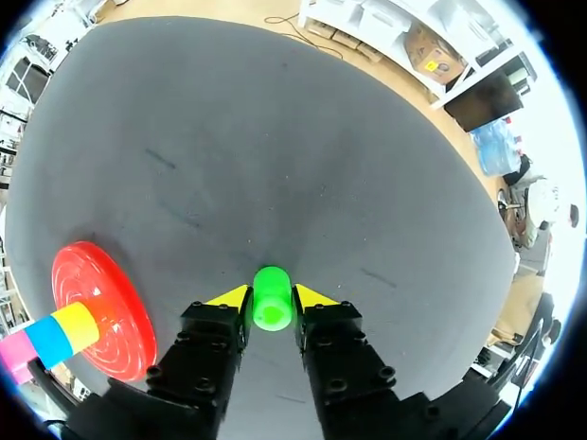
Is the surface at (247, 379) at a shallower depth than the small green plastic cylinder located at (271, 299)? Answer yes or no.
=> no
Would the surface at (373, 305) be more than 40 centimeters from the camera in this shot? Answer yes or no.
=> no
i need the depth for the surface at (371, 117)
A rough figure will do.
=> Looks like 16 centimeters.
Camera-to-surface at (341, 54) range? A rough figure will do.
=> Around 89 centimeters.
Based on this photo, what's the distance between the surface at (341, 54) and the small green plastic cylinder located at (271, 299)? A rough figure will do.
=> Straight line: 135 centimeters.
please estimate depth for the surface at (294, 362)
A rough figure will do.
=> The camera is 15 centimeters from the surface at (294, 362).
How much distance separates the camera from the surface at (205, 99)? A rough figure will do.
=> It's roughly 14 centimeters from the lens.
